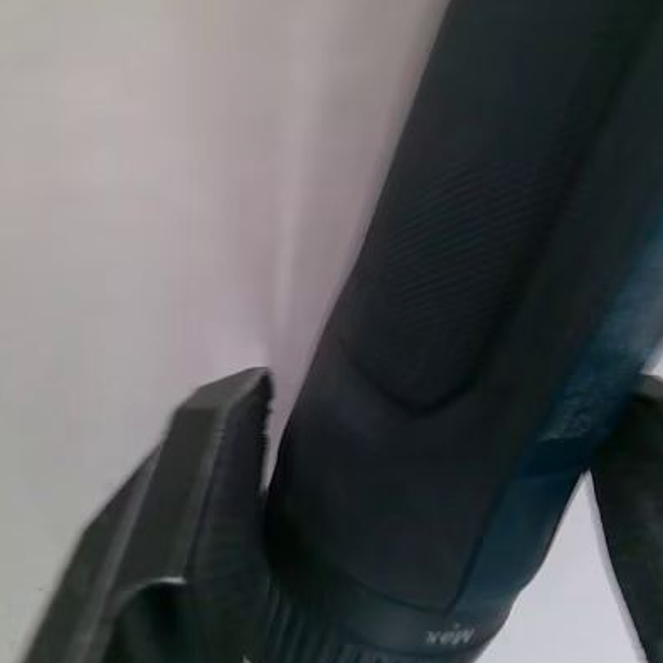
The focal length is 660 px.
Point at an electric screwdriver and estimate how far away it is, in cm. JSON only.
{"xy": [616, 91], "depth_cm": 5.8}
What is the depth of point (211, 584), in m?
0.07
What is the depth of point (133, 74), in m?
0.09
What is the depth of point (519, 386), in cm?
6.8
